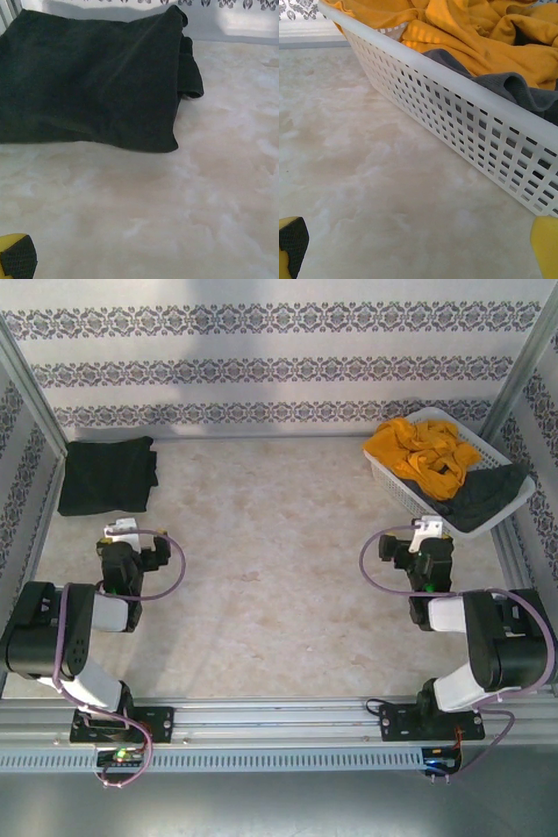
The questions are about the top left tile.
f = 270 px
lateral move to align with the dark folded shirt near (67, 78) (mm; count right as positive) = -90
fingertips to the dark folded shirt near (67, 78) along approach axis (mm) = 175
